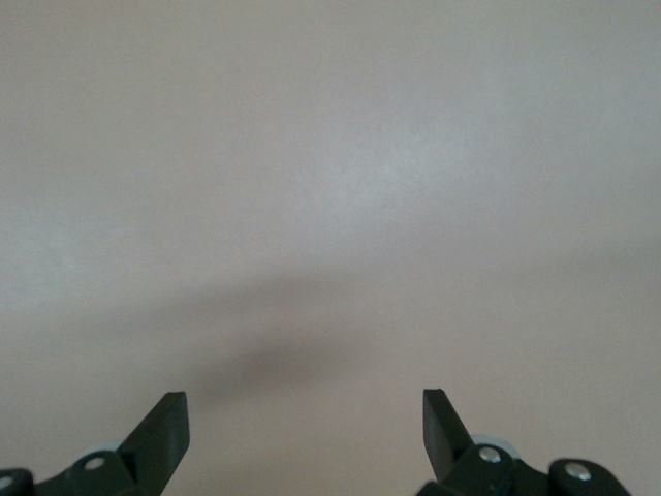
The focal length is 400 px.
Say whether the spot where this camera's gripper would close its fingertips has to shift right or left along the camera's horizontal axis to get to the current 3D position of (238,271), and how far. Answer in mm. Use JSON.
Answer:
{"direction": "left", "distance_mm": 90}

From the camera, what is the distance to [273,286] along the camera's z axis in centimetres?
42.9

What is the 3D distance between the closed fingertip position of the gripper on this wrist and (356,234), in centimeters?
27.5

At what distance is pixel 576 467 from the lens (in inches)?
3.75

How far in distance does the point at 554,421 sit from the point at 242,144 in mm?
456

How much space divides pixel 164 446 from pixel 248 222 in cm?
31.2

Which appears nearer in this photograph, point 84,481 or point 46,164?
point 84,481

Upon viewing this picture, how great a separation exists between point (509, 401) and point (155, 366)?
39.1 cm

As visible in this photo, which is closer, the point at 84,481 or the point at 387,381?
the point at 84,481

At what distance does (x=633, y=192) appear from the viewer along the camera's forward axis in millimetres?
427

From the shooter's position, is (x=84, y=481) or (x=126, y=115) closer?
(x=84, y=481)

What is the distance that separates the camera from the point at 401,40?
41.5 cm

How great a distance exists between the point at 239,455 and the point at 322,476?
9.6 centimetres

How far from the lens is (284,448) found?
0.439 metres

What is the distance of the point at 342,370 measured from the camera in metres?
0.435

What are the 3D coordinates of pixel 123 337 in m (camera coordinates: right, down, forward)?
(-0.227, 0.095, 0.430)

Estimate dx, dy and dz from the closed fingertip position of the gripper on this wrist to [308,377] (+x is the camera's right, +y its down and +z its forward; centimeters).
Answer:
(-1.6, 8.0, 27.1)

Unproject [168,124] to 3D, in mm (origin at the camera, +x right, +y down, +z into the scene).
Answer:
(-172, -131, 417)

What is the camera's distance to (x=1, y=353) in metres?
0.430

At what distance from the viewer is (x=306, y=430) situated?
1.439ft

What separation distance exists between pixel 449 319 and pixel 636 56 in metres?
0.341

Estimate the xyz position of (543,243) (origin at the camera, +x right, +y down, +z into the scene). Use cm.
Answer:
(22.8, -0.7, 42.9)

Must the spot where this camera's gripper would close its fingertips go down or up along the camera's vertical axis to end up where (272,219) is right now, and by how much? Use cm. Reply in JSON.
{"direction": "up", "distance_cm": 9.2}

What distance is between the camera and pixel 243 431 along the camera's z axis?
438mm

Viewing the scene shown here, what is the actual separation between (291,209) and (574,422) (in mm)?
392
